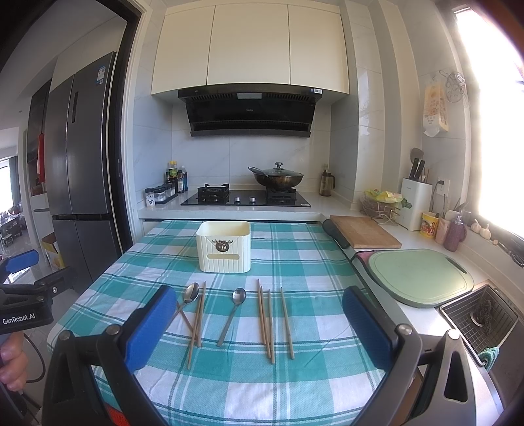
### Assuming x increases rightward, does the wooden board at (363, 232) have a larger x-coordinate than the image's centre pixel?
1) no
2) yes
2

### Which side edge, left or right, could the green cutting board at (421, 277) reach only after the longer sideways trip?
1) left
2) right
1

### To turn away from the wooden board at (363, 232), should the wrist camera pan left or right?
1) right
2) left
2

